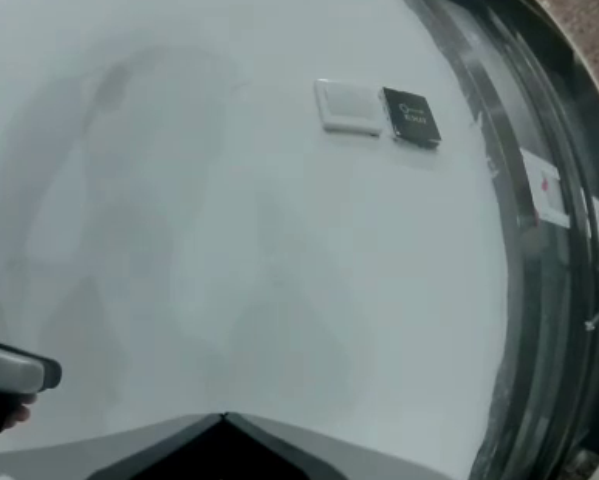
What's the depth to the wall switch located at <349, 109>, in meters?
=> 0.331m
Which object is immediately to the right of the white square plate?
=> A black square panel
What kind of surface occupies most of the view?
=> A plain, pale wall occupies most of the view.
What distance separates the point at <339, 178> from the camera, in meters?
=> 0.308m
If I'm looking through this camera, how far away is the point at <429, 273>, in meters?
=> 0.308m
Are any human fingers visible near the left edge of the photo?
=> Yes, fingertips are visible near the left edge.
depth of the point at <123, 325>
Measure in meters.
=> 0.216m
